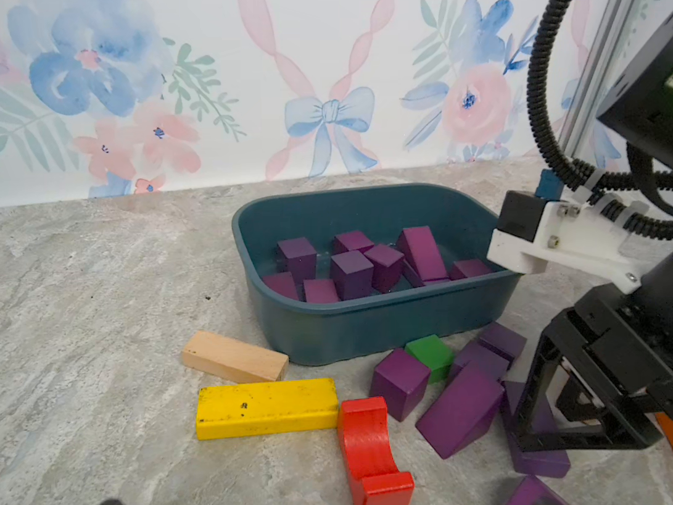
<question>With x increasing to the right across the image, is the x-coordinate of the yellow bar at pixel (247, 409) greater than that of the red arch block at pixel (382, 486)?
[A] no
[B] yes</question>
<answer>[A]</answer>
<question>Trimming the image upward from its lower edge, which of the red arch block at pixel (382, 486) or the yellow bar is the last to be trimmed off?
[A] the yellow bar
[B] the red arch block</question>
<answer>[A]</answer>
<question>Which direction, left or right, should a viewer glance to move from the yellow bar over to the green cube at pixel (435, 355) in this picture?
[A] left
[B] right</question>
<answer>[B]</answer>
